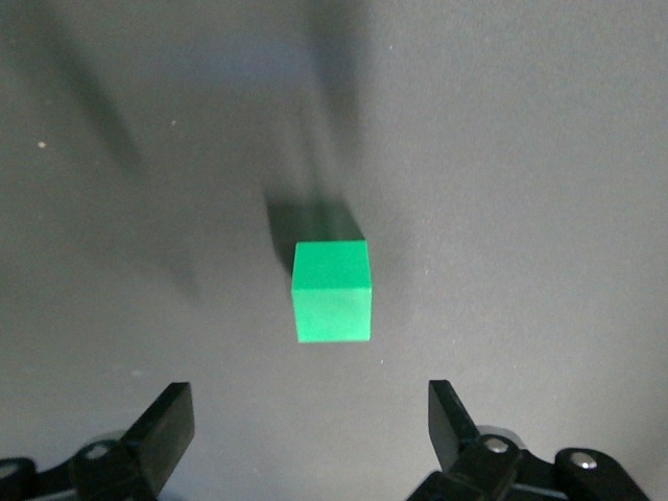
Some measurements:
The Euclidean distance from the gripper fingertips to the green cube is 58 millimeters.
